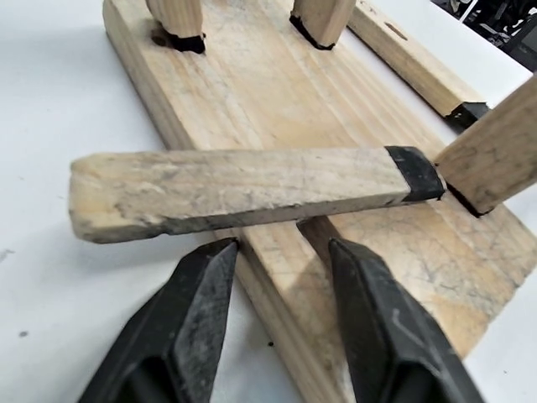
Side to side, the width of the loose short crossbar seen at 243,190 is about 1.2 in.
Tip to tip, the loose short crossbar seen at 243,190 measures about 5.9 in.
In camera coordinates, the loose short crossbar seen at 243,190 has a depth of 3.7 in.
